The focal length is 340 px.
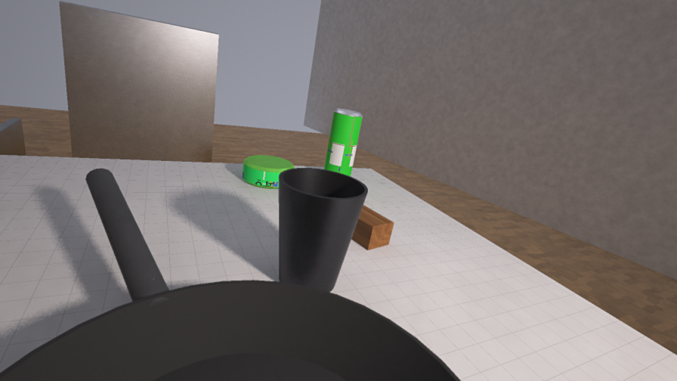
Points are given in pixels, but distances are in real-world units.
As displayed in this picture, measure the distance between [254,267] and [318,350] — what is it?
5.00 inches

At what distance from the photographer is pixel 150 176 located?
512mm

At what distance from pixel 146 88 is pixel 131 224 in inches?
53.21

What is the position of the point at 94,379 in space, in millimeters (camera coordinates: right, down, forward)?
(-131, 102, 181)

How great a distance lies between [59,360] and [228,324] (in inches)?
3.58

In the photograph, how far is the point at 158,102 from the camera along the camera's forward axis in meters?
1.415

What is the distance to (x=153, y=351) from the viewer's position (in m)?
0.207

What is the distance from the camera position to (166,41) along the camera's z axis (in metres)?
1.350

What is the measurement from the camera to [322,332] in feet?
0.789

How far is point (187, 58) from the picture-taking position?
55.20 inches

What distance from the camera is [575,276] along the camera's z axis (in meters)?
2.153

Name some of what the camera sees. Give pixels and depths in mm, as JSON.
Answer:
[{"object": "can", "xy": [264, 170], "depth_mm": 536}, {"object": "cup", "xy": [316, 224], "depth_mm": 276}]

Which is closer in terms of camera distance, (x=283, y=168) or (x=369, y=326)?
(x=369, y=326)

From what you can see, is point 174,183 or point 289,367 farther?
point 174,183

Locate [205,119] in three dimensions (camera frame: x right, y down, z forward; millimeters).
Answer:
(-600, -318, 1521)

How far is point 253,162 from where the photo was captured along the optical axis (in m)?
0.551

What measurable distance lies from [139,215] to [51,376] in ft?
0.839
